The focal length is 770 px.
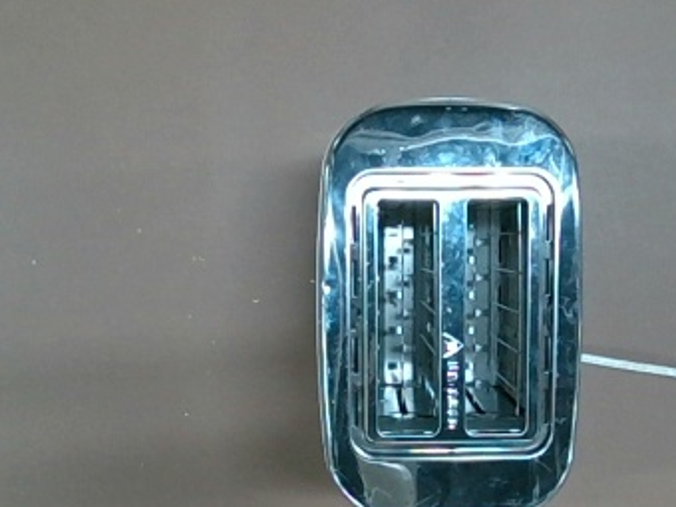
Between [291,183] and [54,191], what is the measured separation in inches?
7.52

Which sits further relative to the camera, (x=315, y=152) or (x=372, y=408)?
(x=315, y=152)

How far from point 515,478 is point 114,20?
0.466 m

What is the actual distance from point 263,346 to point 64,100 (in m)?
0.253

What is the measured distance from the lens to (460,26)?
2.046 ft

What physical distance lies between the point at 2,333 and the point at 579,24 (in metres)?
0.530

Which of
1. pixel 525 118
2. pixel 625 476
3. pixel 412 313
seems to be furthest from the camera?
pixel 625 476

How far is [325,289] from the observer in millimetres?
451

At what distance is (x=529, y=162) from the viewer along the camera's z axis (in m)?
0.444

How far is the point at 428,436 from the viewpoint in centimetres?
45.0

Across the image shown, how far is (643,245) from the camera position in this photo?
0.619 m

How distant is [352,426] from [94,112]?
0.350 metres

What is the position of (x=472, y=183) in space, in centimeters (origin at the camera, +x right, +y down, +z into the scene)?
(7.8, -4.0, 44.7)

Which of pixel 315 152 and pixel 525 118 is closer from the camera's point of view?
pixel 525 118

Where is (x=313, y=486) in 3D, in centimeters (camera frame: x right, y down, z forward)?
(-2.0, 19.4, 63.3)

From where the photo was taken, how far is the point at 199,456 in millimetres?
636

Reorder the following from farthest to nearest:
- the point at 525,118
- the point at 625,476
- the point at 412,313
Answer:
the point at 625,476
the point at 412,313
the point at 525,118

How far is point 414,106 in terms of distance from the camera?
44.9 centimetres

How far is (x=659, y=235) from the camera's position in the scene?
2.028ft

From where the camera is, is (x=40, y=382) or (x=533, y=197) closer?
(x=533, y=197)

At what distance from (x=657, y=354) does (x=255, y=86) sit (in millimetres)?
395

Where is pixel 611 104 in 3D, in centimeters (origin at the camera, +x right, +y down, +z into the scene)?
(22.2, -12.0, 61.9)

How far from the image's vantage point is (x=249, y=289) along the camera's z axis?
0.633 metres
